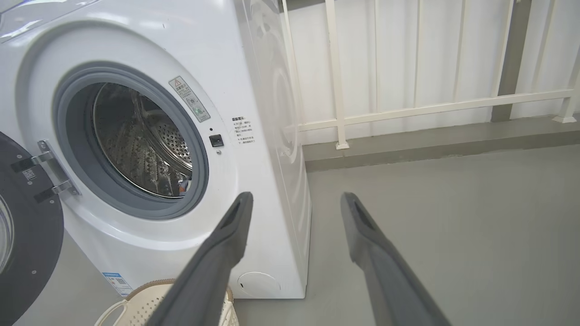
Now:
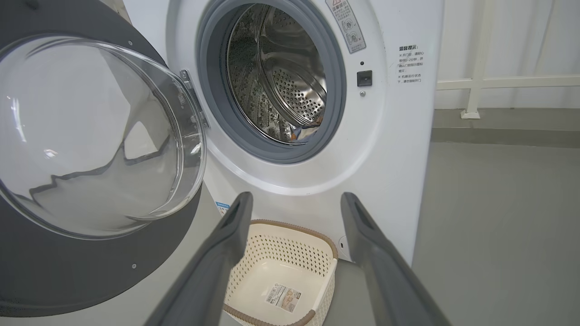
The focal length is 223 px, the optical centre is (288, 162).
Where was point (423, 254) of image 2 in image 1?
[313, 274]
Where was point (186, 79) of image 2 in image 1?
[46, 150]
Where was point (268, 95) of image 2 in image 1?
[155, 149]
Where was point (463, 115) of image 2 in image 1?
[337, 146]
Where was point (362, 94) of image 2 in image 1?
[218, 152]
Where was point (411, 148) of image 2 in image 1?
[264, 191]
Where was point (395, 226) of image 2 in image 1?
[275, 257]
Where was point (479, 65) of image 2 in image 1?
[339, 108]
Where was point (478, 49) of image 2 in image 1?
[336, 95]
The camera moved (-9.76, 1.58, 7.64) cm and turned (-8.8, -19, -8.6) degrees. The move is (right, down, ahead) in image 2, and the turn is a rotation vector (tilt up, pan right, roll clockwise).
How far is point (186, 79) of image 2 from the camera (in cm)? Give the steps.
Same point in image 1: (46, 150)
Lens distortion: too large to triangulate
Estimated depth ~ 50.8 cm
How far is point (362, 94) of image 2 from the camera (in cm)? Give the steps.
Same point in image 1: (218, 152)
Lens distortion: small
Without the rotation = (218, 152) rotated by (8.8, 19, 8.6) degrees = (298, 114)
Disparity in x = 298 - 362 = -64 px
Pixels from centre = 298 - 288 = 10 px
Depth = (focal length * move right - pixels from centre * move ahead) / disparity = (223 * (-9.76) - 10 * 7.64) / (-64) = (-2176.48 - 76.4) / (-64) = -2252.88 / (-64) = 35.2 cm
